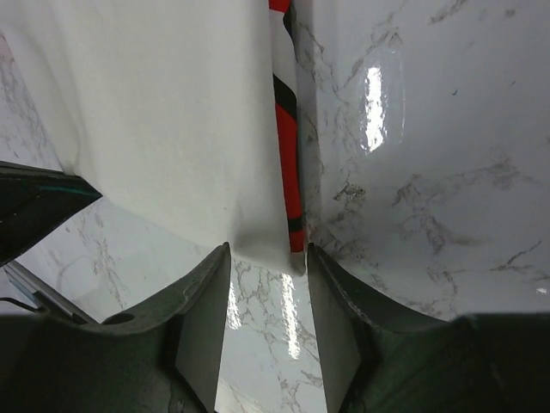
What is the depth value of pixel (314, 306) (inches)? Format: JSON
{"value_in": 5.0}
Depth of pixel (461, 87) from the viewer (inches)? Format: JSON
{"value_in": 3.7}
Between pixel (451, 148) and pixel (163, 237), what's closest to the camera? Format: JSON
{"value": "pixel (451, 148)"}
